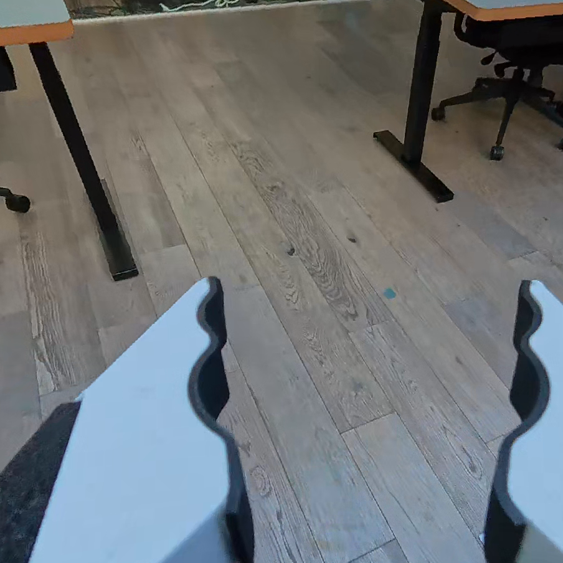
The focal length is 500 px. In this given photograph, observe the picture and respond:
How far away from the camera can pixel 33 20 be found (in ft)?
3.845

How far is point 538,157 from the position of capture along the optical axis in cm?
222.8

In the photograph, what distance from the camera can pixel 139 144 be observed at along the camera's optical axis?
239.1 cm

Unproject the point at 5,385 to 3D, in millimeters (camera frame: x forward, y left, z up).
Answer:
(1460, 702, -290)

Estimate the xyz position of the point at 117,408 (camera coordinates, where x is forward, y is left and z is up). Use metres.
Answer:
(0.093, 0.028, -0.023)

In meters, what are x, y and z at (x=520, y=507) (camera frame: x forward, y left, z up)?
(0.063, -0.034, -0.032)

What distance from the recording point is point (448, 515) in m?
1.076

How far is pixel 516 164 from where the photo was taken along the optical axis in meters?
2.193

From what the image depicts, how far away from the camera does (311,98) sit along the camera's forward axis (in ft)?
8.876

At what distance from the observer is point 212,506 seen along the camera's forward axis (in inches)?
2.79

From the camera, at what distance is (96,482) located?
78 millimetres

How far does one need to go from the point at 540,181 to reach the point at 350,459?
1.580 m

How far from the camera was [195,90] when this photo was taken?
9.138 ft
